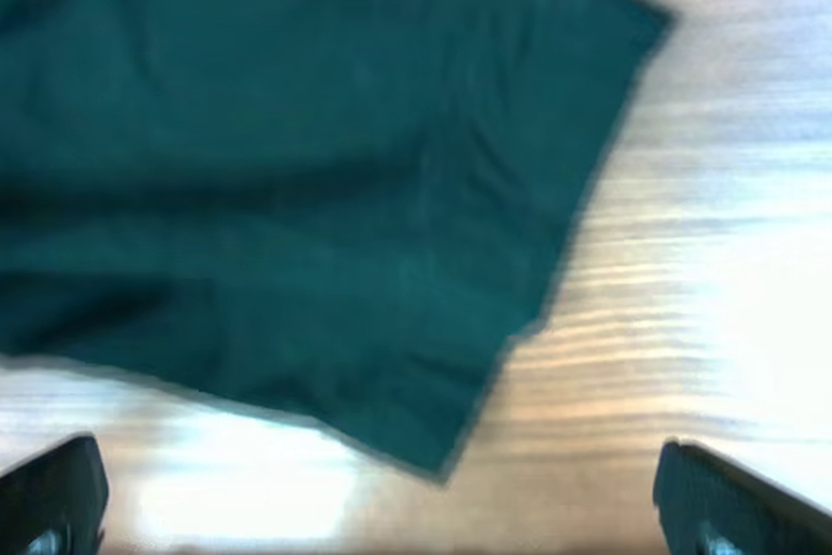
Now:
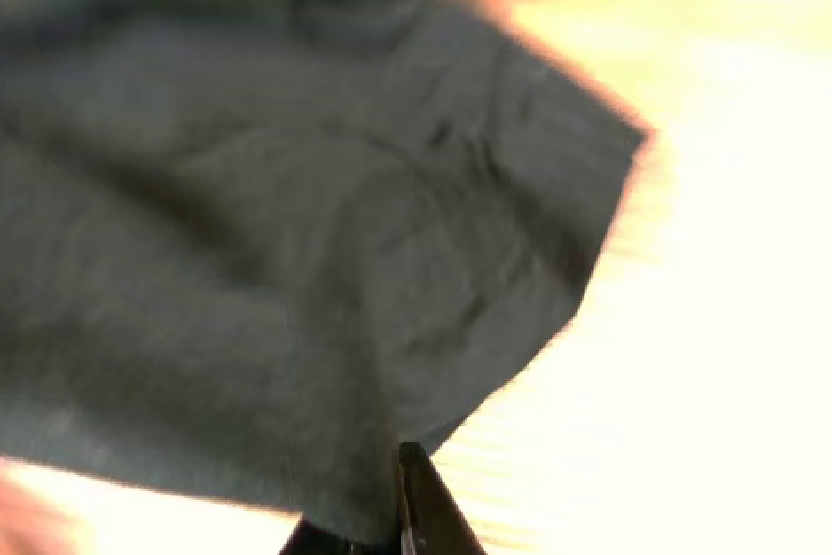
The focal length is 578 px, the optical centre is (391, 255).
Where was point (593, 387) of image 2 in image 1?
[625, 284]
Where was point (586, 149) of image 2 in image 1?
[553, 63]
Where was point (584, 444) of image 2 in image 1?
[631, 335]
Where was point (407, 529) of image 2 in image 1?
on the gripper
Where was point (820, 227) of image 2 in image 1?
[819, 64]
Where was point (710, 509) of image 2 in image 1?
[768, 359]
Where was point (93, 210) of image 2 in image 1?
[129, 260]
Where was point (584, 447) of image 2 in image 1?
[632, 338]
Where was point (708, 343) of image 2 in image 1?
[728, 212]
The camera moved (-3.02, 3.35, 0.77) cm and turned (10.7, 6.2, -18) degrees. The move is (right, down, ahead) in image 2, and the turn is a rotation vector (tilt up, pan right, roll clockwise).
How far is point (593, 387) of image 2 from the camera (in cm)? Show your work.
Match in image 1: (625, 284)
Lens distortion: small
With the camera's turn undone = (625, 284) rotated by (-10.7, -6.2, 18) degrees = (526, 452)
Shift in x = 526 − 593 = -67 px
Pixels from centre = 526 − 391 = 135 px
Depth = (focal length × move right − pixels from centre × move ahead) / shift = (578 × (-3.02) − 135 × 0.77) / (-67) = (-1745.56 − 103.95) / (-67) = -1849.51 / (-67) = 27.6 cm
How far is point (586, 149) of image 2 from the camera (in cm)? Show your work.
Match in image 1: (553, 63)
Lens distortion: small
With the camera's turn undone = (553, 63) rotated by (-10.7, -6.2, 18) degrees = (515, 225)
Shift in y = 225 − 149 = 76 px
Pixels from centre = 225 − 255 = -30 px
Depth = (focal length × move down − pixels from centre × move ahead) / shift = (578 × 3.35 − (-30) × 0.77) / 76 = (1936.3 − (-23.1)) / 76 = 1959.4 / 76 = 25.8 cm
